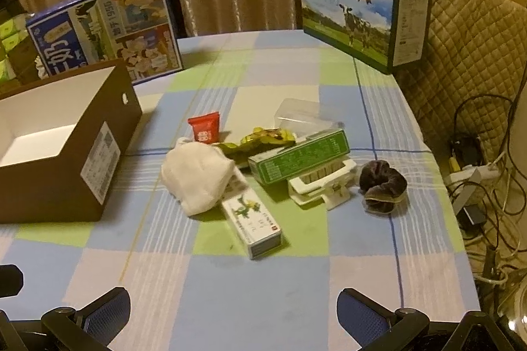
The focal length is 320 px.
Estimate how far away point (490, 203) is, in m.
0.67
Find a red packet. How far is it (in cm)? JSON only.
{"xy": [206, 126], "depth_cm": 44.5}
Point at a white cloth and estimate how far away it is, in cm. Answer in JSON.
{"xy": [196, 173], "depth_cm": 35.3}
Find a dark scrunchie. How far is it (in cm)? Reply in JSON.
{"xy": [381, 183], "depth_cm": 34.5}
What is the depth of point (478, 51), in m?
0.56
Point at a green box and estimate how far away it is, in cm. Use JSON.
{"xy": [283, 163], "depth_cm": 35.6}
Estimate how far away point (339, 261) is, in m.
0.32
